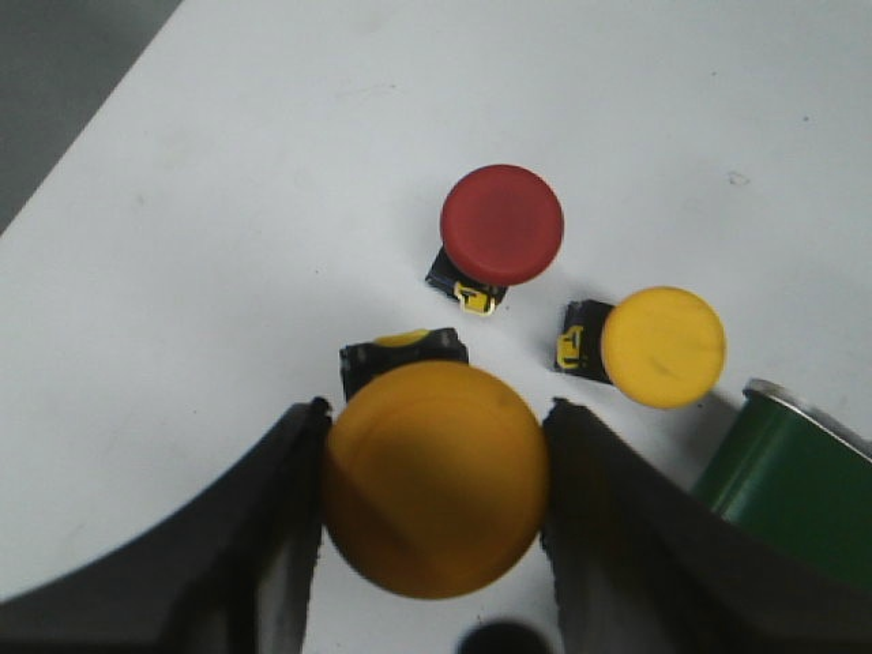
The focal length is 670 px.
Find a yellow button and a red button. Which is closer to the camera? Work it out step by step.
Yellow button: at (433, 491), depth ≈ 11.1 cm
Red button: at (500, 225), depth ≈ 20.5 cm
Depths: 11.1 < 20.5
Closer: yellow button
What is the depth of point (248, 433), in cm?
27.0
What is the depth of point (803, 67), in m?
0.296
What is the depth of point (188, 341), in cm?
27.1
